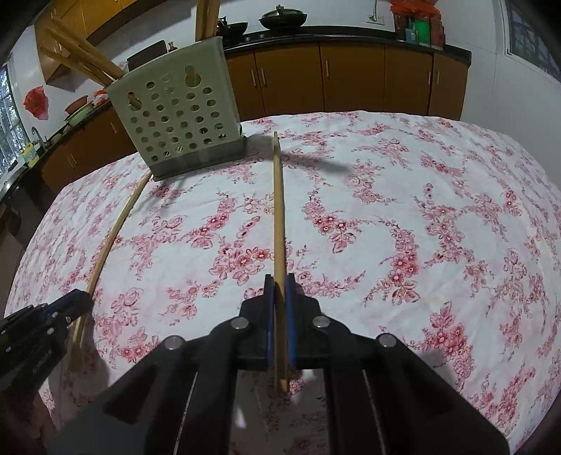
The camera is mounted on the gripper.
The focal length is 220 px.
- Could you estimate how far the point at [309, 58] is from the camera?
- Roughly 95.9 cm from the viewpoint.
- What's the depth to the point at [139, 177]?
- Somewhere near 26.4 cm.
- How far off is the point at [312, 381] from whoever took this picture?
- Estimated at 9.3 cm.
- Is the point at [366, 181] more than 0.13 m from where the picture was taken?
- yes
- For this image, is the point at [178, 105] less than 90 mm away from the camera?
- no
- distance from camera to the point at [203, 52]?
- Depth: 14.0 cm.
